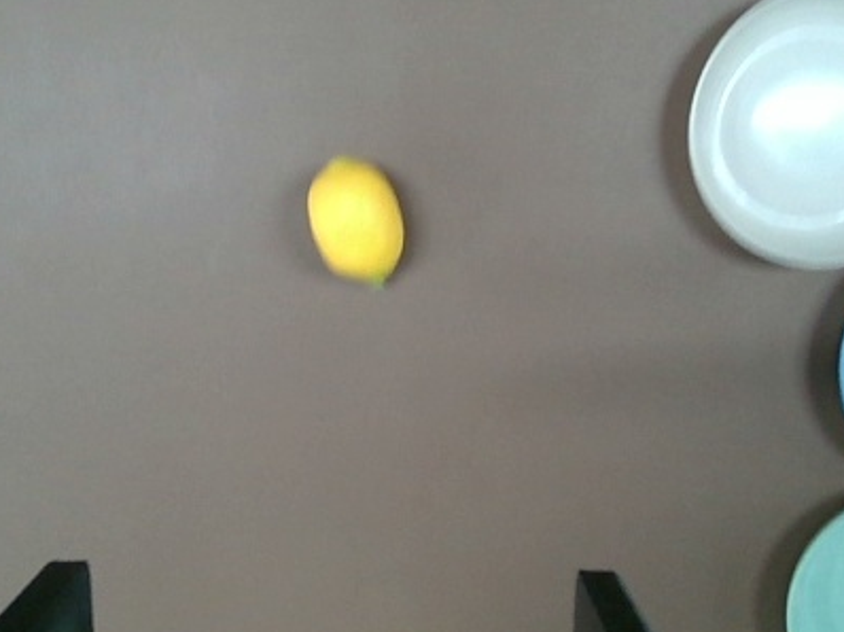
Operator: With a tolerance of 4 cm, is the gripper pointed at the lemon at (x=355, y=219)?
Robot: No
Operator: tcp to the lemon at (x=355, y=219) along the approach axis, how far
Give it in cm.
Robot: 40.0
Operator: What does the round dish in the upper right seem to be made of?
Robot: It seems to be made of a smooth, glossy material such as ceramic or plastic.
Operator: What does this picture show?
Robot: A yellow lemon sits on a plain grey-brown surface, with parts of round dishes along the right edge and two dark gripper tips at the bottom.
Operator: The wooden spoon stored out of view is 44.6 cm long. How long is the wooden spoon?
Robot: The wooden spoon is 44.6 cm long.
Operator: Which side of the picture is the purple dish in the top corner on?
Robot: The dish in the top corner is white, not purple, and it is on the right side.
